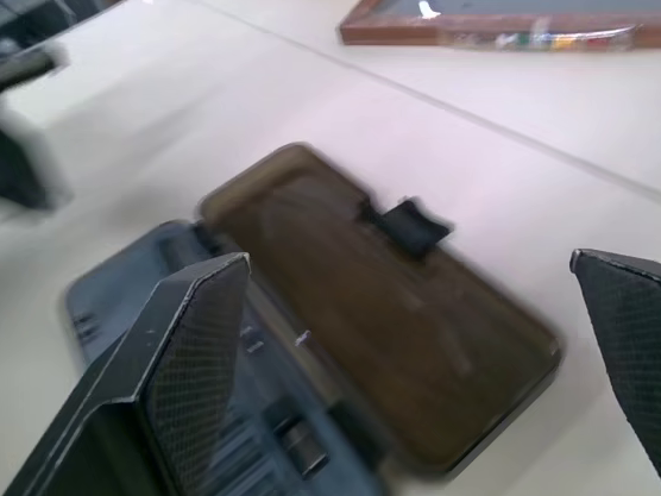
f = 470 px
The camera is separated from the spot at column 627, row 58 by 0.29 metres.
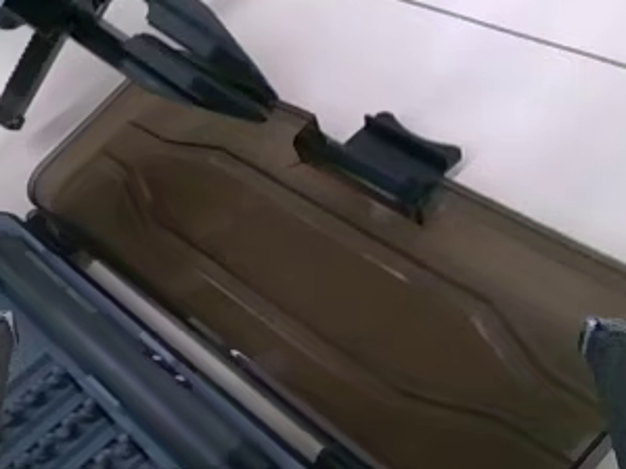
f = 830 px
The camera is separated from the spot at column 313, row 47 by 0.34 metres.
